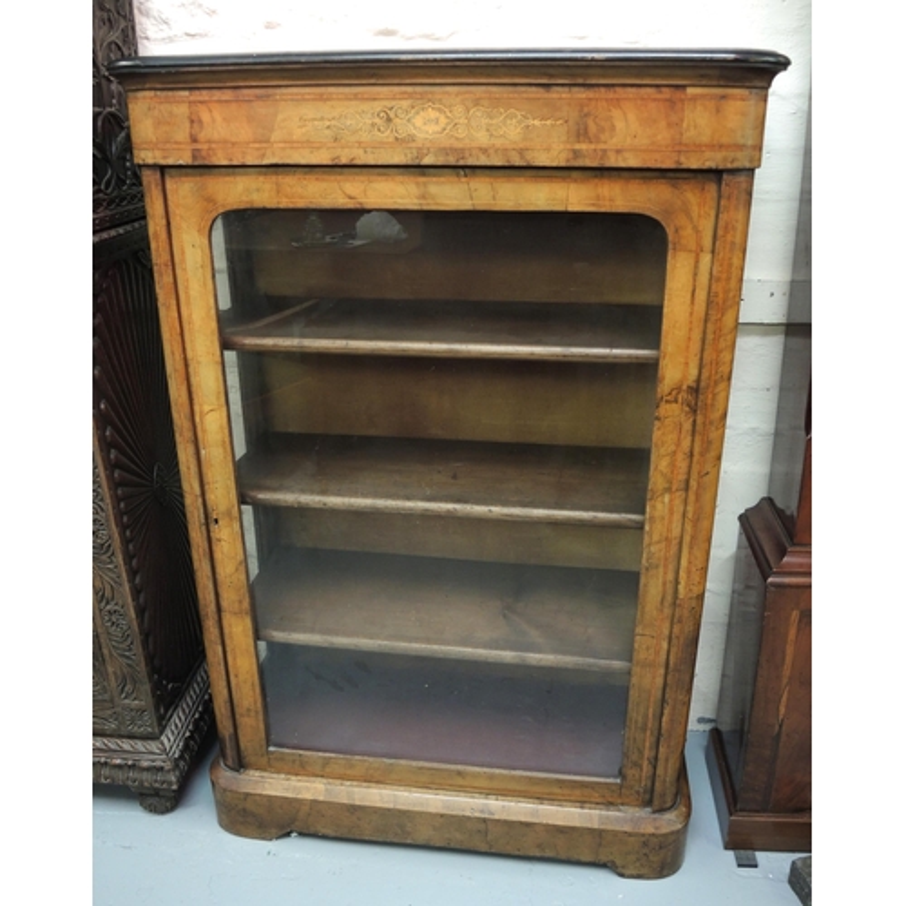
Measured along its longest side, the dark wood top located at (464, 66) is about 0.76 m.
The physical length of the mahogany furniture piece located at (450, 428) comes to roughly 1.06 m.
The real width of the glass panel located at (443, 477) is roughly 0.57 m.
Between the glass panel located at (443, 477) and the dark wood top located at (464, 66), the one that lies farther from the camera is the glass panel.
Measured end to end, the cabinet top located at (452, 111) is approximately 0.73 m.
